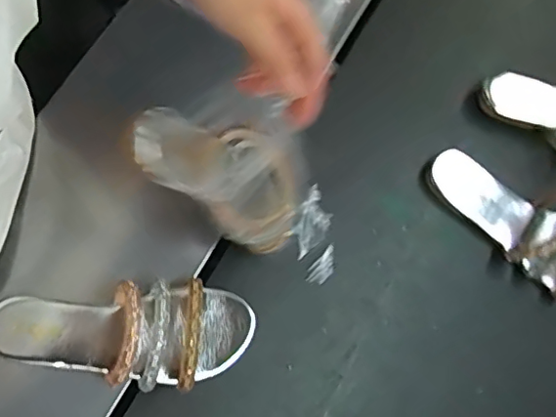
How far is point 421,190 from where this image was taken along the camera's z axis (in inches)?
25.97

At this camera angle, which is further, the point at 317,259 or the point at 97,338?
the point at 317,259

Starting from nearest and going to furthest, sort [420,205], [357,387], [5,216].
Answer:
[5,216]
[357,387]
[420,205]

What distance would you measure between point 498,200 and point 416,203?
9.3cm

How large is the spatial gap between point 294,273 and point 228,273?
0.238 ft

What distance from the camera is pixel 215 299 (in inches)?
20.78

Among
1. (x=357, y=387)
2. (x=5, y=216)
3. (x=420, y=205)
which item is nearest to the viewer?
(x=5, y=216)

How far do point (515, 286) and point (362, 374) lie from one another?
0.21 metres

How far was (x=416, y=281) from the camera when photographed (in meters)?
0.63

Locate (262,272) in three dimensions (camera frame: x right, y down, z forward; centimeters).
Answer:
(-1.8, 7.0, 60.4)

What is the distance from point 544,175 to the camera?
27.24 inches

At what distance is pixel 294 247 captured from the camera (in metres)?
0.60

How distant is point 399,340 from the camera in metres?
0.61

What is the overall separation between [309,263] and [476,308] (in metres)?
0.19

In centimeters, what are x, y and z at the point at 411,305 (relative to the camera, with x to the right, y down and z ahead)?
(14.3, 10.5, 62.6)

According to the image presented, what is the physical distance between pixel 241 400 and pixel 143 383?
118 millimetres

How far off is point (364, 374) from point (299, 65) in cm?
37.0

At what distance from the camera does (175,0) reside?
627mm

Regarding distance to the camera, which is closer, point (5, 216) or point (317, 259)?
point (5, 216)

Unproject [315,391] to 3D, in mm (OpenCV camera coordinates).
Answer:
(36, 187, 575)

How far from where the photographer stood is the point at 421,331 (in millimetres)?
619

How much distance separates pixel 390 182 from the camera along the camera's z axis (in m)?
0.66

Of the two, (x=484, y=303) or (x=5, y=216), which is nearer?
(x=5, y=216)
